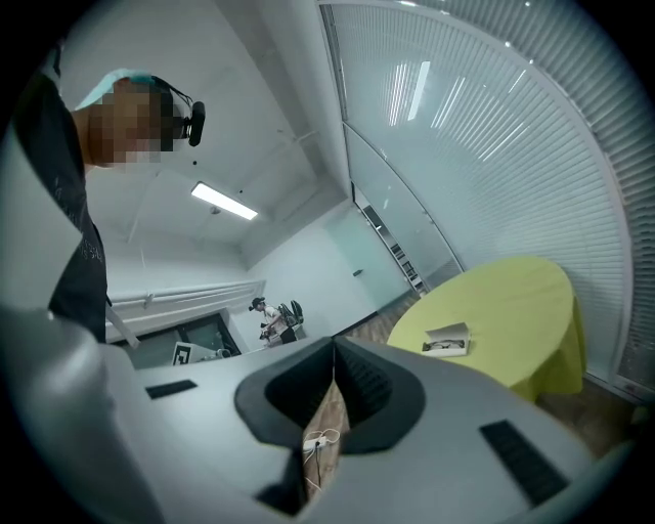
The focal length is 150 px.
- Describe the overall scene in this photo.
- This is a wide fisheye view of a bright indoor room with white walls, a ceiling light and a curved-looking glass partition with blinds. A person wearing a dark top and something strapped to their head stands on the left, and a round table with a yellow-green cloth is on the right. Pale grey and black parts of the device holding the camera fill the bottom of the view.
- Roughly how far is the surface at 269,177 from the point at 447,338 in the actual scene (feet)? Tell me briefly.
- About 11.0 feet apart.
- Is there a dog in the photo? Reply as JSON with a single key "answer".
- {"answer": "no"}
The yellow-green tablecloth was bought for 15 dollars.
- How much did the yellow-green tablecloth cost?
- 15 dollars
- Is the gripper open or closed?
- It looks open.
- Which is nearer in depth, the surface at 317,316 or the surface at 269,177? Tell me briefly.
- The surface at 269,177 is closer to the camera.
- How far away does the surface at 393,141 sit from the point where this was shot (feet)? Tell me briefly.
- Close to 3.0 feet.
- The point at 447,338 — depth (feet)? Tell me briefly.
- Around 1.4 feet.
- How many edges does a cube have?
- A cube has 12 edges.
